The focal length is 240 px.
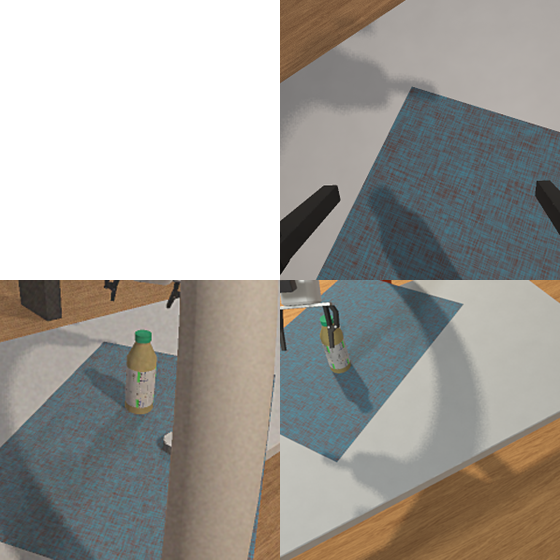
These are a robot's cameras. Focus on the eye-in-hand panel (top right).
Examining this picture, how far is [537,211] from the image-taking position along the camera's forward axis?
10.02 inches

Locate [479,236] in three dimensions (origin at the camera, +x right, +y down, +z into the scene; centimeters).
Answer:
(6.9, 11.1, 26.2)

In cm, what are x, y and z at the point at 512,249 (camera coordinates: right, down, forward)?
(10.3, 12.2, 24.8)

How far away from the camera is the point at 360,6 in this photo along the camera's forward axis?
133.4 cm

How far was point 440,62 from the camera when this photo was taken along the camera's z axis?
360 millimetres

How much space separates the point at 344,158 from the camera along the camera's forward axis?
1.126 ft

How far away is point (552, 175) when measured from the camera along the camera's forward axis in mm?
264

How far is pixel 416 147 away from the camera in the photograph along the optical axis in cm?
32.2

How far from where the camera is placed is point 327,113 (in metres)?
0.376

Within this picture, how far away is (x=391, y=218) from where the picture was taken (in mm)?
297

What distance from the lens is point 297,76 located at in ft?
1.358
